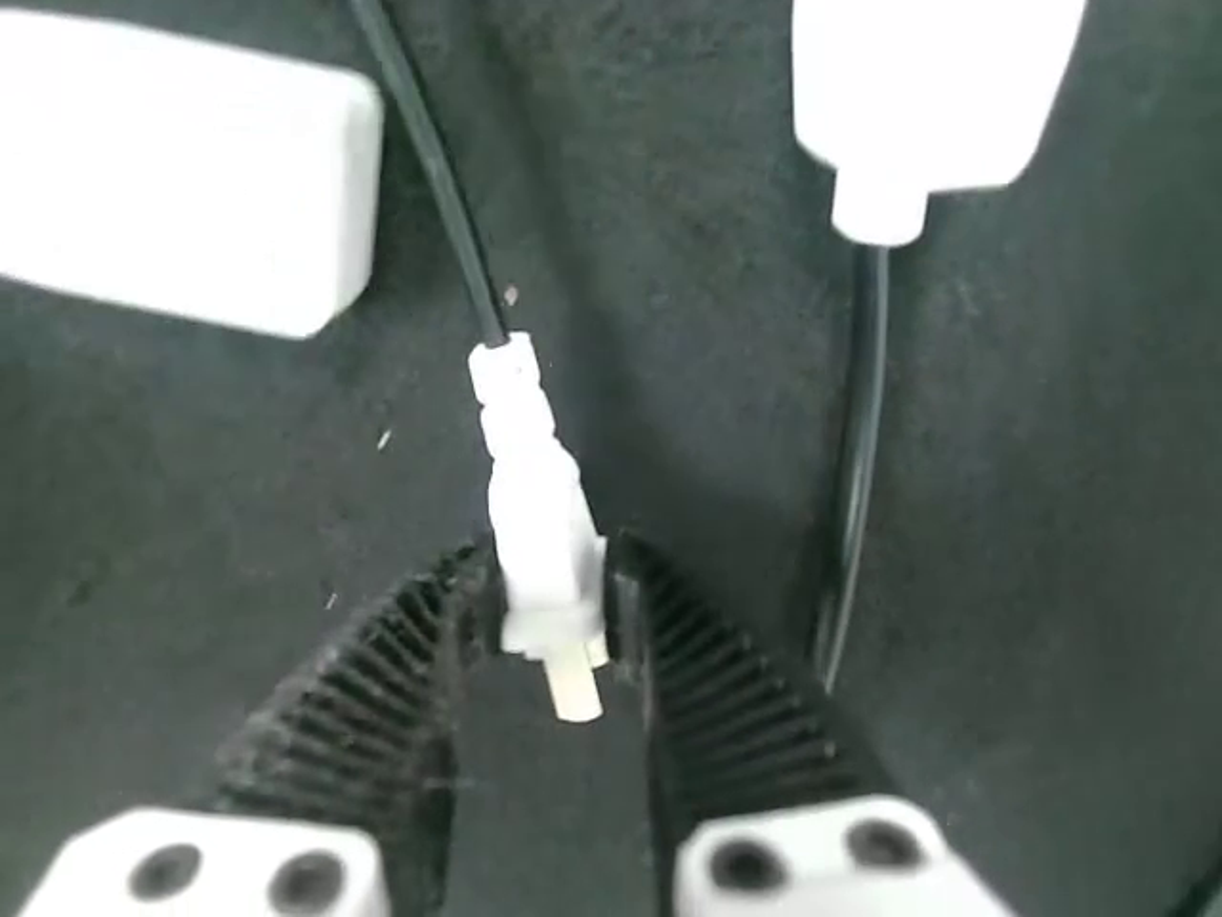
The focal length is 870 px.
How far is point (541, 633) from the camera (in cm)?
12.4
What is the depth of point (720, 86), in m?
0.11
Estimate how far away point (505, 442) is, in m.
0.12
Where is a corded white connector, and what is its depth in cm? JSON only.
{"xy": [548, 543], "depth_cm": 12.0}
